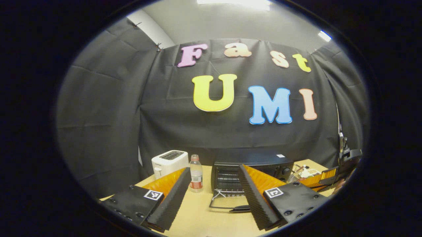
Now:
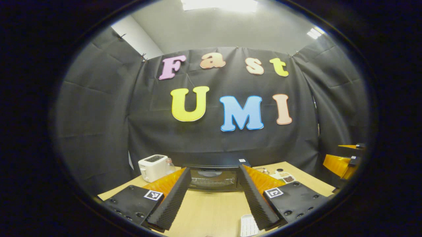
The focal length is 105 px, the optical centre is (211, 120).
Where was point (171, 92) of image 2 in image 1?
[193, 80]
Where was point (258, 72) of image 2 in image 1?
[284, 65]
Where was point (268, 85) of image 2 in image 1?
[294, 78]
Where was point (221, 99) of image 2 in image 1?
[250, 89]
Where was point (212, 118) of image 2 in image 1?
[239, 109]
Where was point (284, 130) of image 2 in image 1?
[310, 126]
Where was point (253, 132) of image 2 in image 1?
[281, 127]
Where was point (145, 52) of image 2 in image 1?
[160, 42]
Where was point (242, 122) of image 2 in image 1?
[272, 115]
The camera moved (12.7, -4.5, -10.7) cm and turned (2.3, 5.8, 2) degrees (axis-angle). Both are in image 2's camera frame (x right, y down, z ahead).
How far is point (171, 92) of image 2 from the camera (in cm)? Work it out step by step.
Same point in image 1: (193, 80)
Lens distortion: too large to triangulate
Depth by eye ≈ 92.0 cm
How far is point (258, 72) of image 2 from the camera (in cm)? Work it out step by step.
Same point in image 1: (284, 65)
Lens distortion: too large to triangulate
Depth by eye ≈ 87.5 cm
